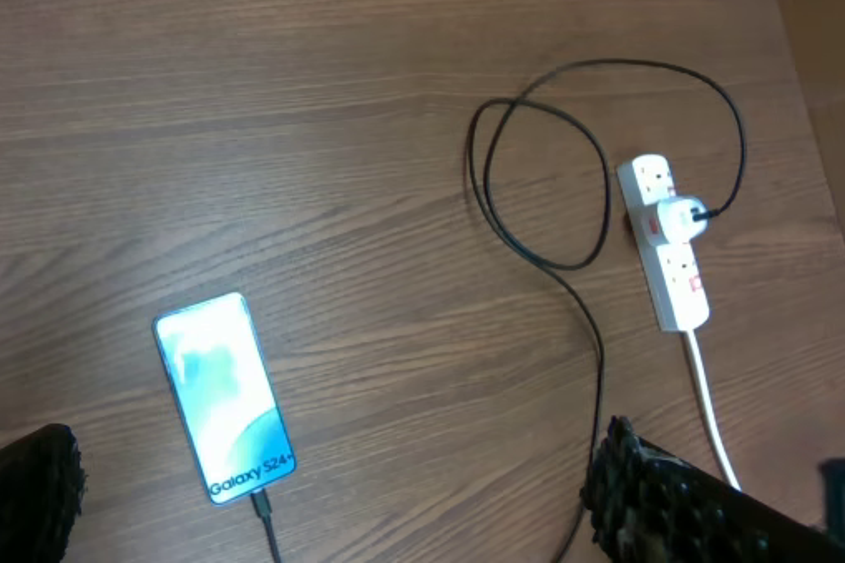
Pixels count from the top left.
the phone at column 205, row 332 lateral side vs the fingertips: left
the phone at column 205, row 332 along-axis distance ahead of gripper (m): 0.301
